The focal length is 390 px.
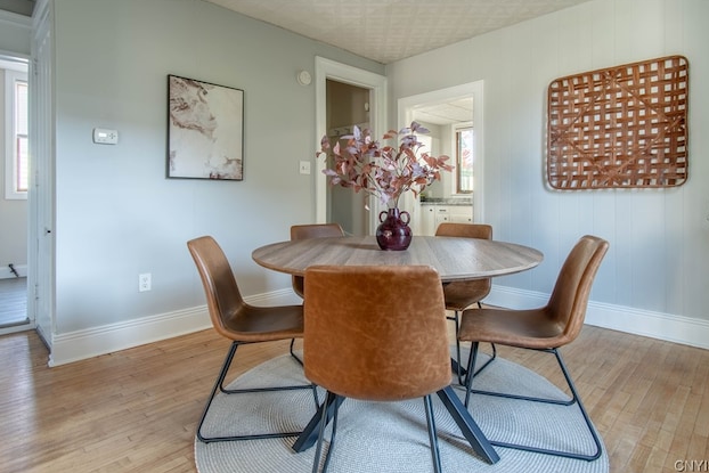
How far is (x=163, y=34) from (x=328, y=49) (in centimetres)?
156

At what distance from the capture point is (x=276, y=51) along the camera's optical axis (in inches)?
131

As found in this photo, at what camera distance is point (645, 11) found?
2.63 metres

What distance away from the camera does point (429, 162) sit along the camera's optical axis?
167 centimetres

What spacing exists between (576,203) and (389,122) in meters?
2.10

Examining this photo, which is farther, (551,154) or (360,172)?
(551,154)

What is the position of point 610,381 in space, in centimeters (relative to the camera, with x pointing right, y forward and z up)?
(134, 204, -76)

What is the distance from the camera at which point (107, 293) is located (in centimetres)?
252

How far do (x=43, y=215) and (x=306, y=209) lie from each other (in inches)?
75.2

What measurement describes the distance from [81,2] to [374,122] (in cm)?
270

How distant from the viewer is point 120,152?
2.51 metres

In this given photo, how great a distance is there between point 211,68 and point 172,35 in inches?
12.4

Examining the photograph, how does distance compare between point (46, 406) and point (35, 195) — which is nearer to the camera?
point (46, 406)

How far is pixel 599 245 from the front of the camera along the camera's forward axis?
4.75 feet

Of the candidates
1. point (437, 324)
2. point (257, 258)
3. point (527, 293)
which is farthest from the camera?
point (527, 293)

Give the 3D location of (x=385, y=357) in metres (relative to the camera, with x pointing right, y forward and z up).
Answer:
(0.08, 1.05, -0.32)

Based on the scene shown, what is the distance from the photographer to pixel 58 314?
2.34 m

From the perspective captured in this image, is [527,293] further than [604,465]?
Yes

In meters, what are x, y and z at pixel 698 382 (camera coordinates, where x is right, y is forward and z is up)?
(1.78, 2.02, -0.75)

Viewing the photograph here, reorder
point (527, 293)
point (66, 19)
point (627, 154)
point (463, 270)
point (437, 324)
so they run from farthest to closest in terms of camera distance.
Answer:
point (527, 293) > point (627, 154) > point (66, 19) > point (463, 270) > point (437, 324)

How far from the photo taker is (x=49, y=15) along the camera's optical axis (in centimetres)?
231

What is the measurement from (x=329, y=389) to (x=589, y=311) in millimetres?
2647

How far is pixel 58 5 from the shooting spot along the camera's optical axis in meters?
2.25
